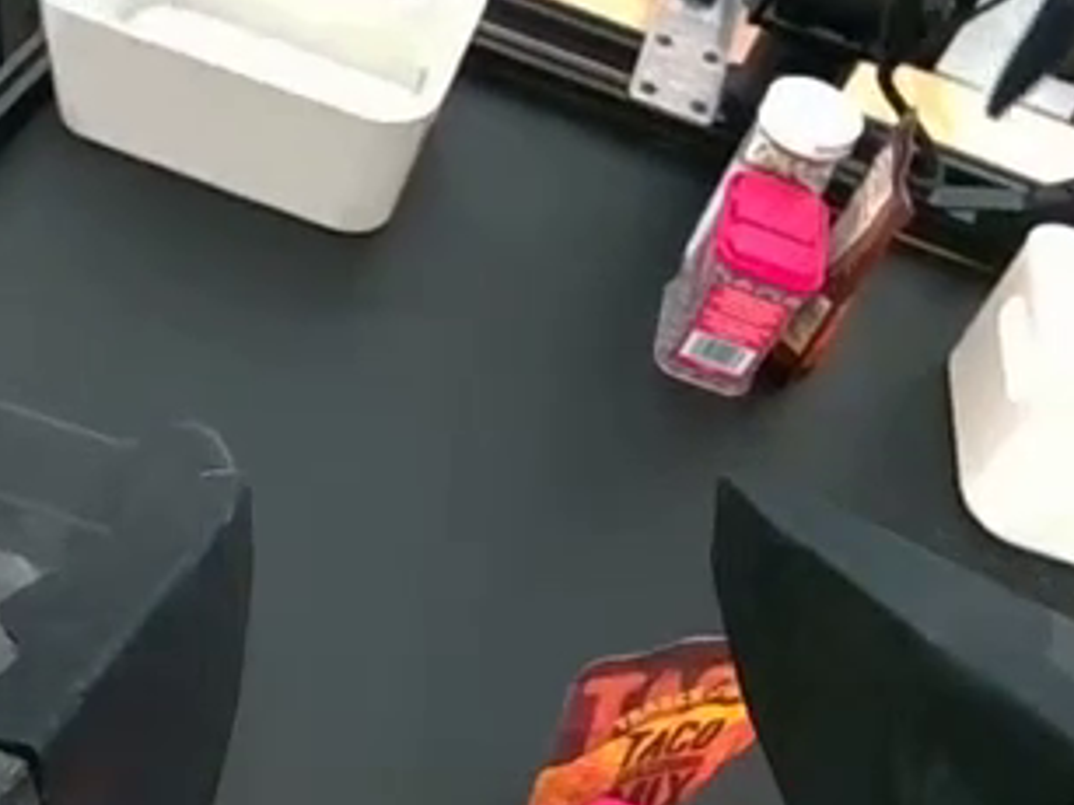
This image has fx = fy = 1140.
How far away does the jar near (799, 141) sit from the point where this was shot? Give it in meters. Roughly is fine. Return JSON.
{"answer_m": 0.51}
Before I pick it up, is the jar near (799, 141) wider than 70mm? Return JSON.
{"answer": false}
